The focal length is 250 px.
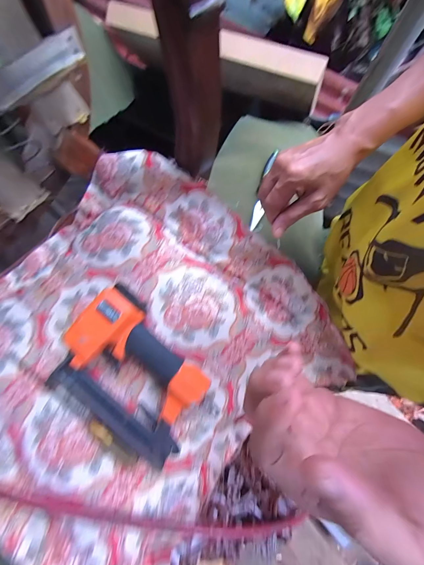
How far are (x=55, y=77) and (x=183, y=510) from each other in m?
0.693

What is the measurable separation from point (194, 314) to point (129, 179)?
254 millimetres

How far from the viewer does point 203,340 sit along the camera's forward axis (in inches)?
15.10

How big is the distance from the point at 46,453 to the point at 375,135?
562 millimetres

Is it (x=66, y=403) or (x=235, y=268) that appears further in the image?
(x=235, y=268)

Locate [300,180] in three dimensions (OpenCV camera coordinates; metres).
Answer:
(0.102, -0.116, 0.291)

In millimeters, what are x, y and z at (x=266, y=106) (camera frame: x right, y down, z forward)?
(165, -533, 770)

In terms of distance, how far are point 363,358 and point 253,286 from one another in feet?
0.611

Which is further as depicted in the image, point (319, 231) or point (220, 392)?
point (319, 231)

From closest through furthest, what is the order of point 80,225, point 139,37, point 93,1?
point 80,225 < point 139,37 < point 93,1

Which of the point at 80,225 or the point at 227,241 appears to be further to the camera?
the point at 80,225

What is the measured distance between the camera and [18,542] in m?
0.320

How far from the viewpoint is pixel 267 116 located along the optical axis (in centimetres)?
80.1

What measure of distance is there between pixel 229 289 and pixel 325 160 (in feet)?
0.705

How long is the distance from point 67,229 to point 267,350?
1.388 feet

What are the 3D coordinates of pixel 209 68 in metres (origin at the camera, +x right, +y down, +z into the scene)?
(-0.003, -0.235, 0.279)

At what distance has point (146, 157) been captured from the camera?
41.6cm

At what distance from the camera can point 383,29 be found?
4.037 feet

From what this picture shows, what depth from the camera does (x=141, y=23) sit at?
0.631m

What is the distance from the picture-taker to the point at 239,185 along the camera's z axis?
533 mm

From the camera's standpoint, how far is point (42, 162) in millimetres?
442

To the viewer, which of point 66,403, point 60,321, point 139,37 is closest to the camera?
point 66,403

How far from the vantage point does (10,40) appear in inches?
13.01
